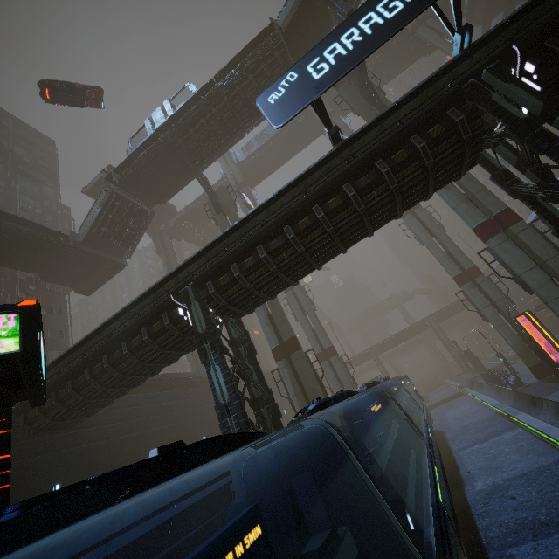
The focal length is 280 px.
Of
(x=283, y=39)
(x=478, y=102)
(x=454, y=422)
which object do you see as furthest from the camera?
(x=454, y=422)

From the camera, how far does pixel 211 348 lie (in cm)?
1141

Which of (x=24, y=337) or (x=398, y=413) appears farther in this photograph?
(x=398, y=413)

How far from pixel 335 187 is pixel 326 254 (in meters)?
2.85

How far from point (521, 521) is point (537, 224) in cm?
3526

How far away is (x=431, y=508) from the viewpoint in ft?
21.1

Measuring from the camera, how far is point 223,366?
11.0 meters

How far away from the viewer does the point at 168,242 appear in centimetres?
4550

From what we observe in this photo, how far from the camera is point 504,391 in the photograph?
85.4 ft

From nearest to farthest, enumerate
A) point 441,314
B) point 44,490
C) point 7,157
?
point 44,490
point 7,157
point 441,314

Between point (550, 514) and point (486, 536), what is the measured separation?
2.26m

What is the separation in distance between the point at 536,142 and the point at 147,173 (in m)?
27.2

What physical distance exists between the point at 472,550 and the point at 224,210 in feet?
87.3

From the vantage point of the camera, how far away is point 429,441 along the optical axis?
44.7 feet

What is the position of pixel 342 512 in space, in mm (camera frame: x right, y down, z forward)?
(1029, 3783, 4543)

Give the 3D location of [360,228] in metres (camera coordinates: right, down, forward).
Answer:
(3.26, -2.06, 11.27)

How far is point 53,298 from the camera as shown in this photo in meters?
33.1

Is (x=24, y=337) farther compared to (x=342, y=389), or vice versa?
(x=342, y=389)

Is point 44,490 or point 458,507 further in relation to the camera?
point 44,490

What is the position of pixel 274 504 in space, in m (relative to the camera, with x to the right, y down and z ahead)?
(-0.09, 4.04, 5.02)

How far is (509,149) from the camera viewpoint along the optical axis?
36.1ft

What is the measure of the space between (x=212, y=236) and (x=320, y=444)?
173 ft

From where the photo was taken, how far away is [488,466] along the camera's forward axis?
49.7ft
